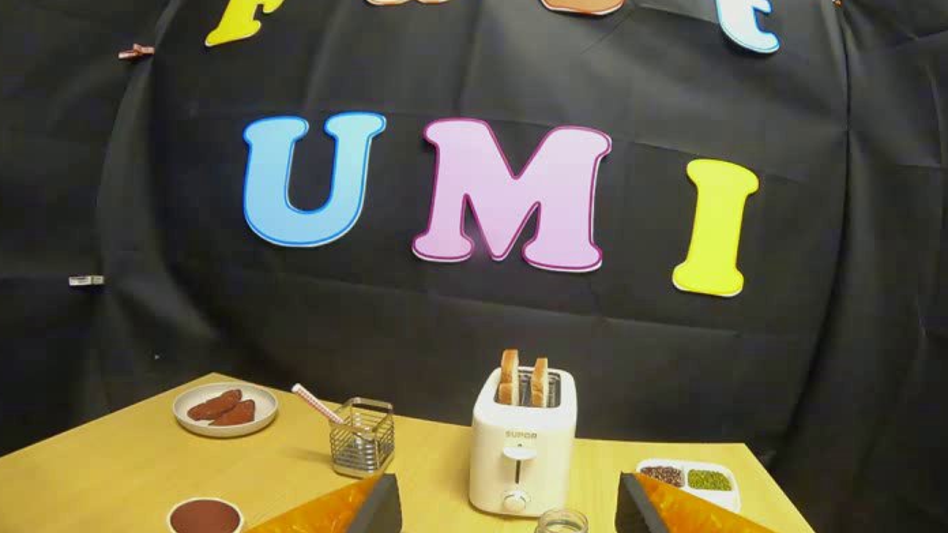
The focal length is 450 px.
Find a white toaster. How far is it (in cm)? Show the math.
Pixel: (519, 462)
Endpoints: (472, 439), (573, 445)
Apparent size = sqrt((573 - 472)^2 + (445 - 439)^2) = 101 px
True size: about 11.7 cm
Depth = focal length * true size / apparent size = 450 * 11.7 / 101 = 52.1 cm
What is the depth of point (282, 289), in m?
0.846
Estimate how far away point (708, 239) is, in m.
0.813
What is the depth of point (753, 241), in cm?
81.1
